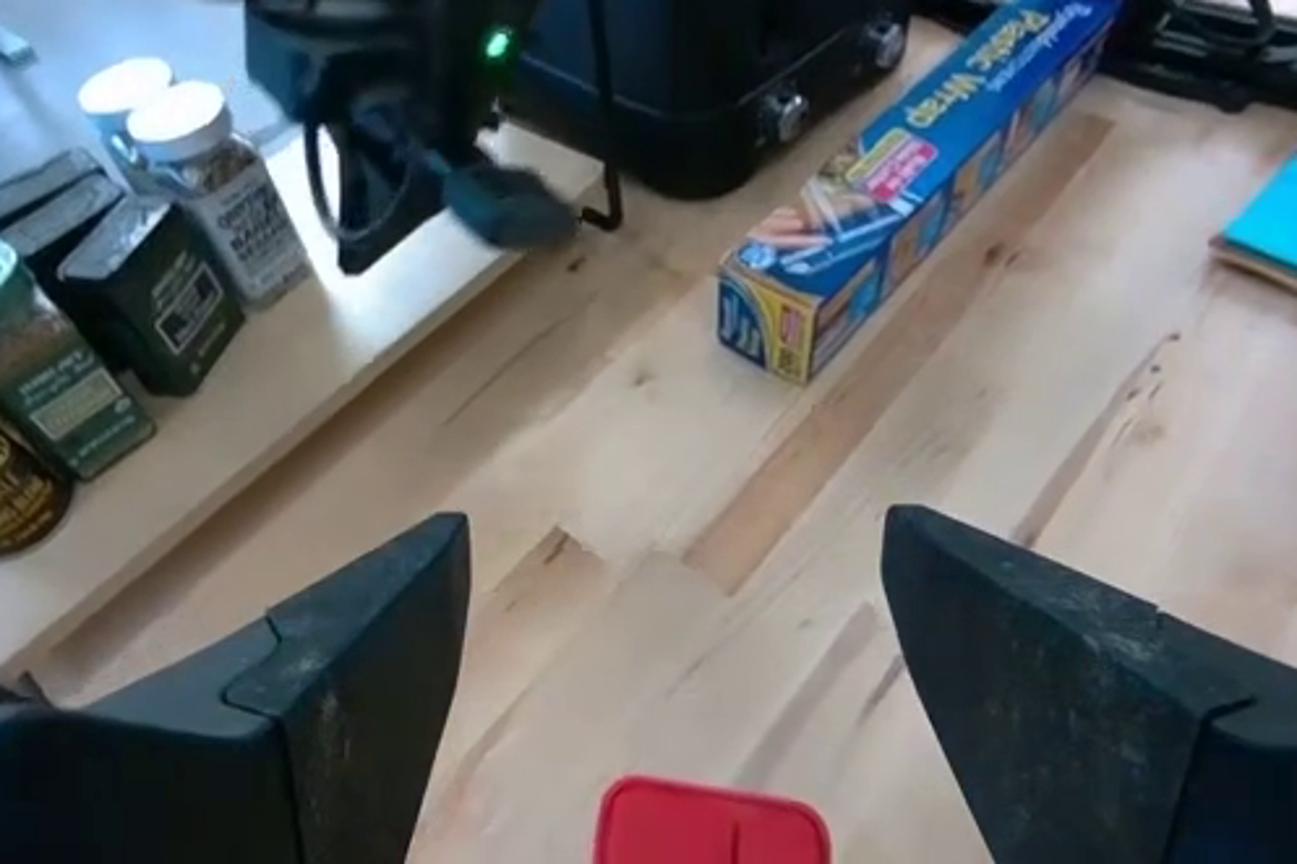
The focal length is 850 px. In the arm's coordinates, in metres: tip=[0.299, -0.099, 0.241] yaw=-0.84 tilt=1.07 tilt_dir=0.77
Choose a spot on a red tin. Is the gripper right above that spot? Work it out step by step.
Red tin: pixel (713, 820)
Spot straight below the gripper: below the image
Error right in the image ≈ 0.012 m
Error up in the image ≈ 0.011 m
Image right, in the arm's axes = (cos(yaw), sin(yaw)) = (cos(-0.84), sin(-0.84)) = (0.667, -0.745)
Image up, in the arm's axes = (-sin(yaw), cos(yaw)) = (0.745, 0.667)
Move = error right × image right + error up × image up = 0.012 × (0.667, -0.745) + 0.011 × (0.745, 0.667) = (0.016, -0.002) m
New position = tip + move = (0.299, -0.099) + (0.016, -0.002) = (0.315, -0.101) m
Distance to move = √(0.016² + (-0.002)²) = 0.016 m
Lined up (within 0.02 m)? 0.016 < 0.02, so yes
